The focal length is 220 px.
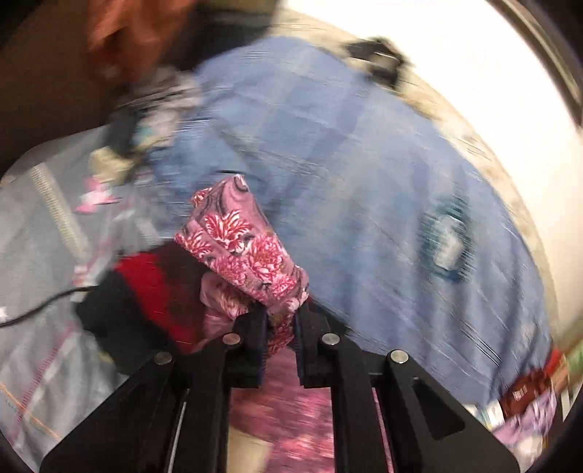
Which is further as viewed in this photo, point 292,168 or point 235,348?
point 292,168

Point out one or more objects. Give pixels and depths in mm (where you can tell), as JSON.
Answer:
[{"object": "grey star-print blanket", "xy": [36, 255]}, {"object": "bunched sleeve", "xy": [241, 240], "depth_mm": 98}]

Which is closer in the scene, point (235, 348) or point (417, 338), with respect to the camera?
point (235, 348)

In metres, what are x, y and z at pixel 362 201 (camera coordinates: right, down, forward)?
(0.108, -0.052, 0.287)

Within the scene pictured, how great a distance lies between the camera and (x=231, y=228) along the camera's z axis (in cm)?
9.7

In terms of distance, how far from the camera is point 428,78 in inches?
12.04

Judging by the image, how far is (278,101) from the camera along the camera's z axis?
26.4 centimetres

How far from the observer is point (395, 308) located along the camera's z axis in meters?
0.32

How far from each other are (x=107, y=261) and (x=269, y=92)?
1.014ft

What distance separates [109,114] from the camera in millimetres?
261

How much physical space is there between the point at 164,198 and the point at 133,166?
7.6 cm

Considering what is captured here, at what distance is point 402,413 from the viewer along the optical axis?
40 millimetres

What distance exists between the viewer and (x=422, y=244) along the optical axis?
29.0 centimetres

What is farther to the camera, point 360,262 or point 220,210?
point 360,262

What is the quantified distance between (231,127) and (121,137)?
0.17 metres

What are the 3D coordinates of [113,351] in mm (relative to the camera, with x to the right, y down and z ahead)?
(-202, 133, 185)

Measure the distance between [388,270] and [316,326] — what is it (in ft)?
0.88

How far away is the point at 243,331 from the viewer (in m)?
0.08
